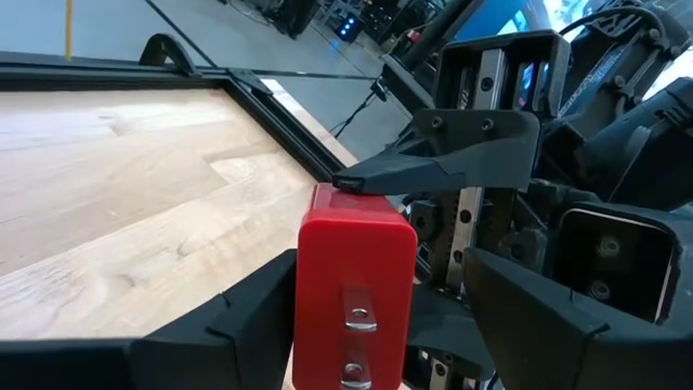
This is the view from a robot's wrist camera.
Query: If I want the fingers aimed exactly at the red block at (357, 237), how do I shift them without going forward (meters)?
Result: 0.008 m left, 0.020 m up.
